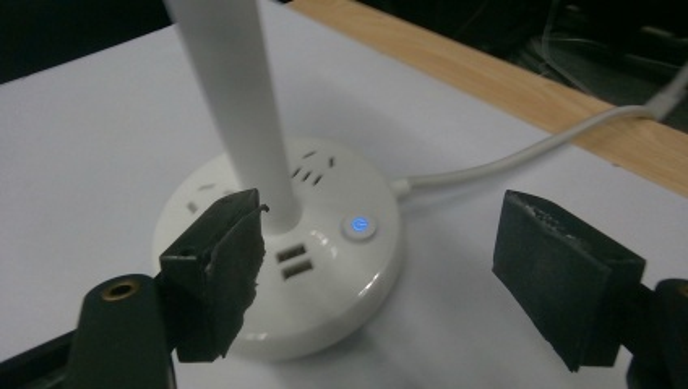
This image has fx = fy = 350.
The surface at [245, 136] sits 12.0cm from the camera.
The z-distance from the camera to the surface at [500, 333] is 15.7cm.
In this photo, of the surface at [635, 203] and the surface at [484, 25], the more distant one is the surface at [484, 25].
The segment joining the surface at [232, 21] and the surface at [432, 208] has a length of 14.7cm.
The surface at [432, 208] lies at roughly 20.4cm from the camera.
The surface at [169, 308] and the surface at [635, 203] sit about 24.2cm from each other.
When the surface at [169, 308] and the surface at [232, 21] are compared by distance to the camera, the closer is the surface at [169, 308].
